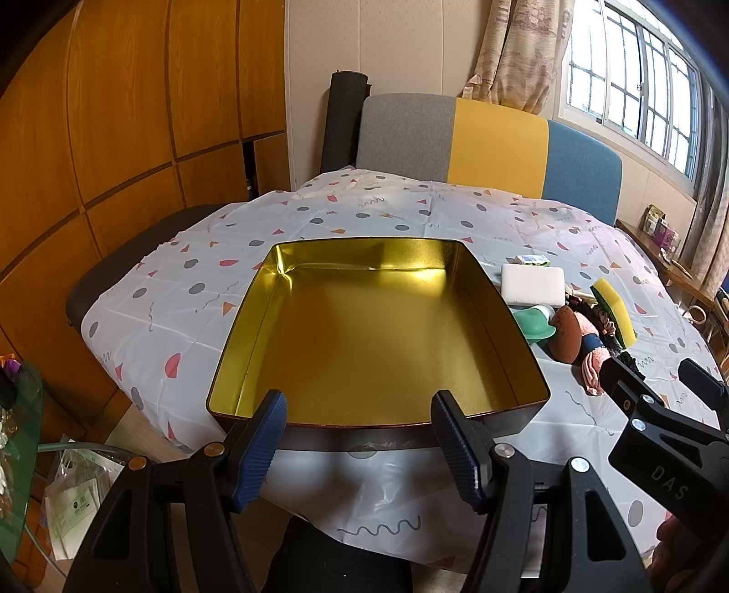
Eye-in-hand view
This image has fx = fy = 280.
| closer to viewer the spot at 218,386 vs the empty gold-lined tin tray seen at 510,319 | the spot at 218,386 |
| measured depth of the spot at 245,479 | 0.07 metres |
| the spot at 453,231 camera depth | 0.53 metres |
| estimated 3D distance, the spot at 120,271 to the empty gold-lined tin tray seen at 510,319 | 0.73 metres |
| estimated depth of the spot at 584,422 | 0.21 metres |
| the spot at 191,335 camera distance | 0.31 metres |
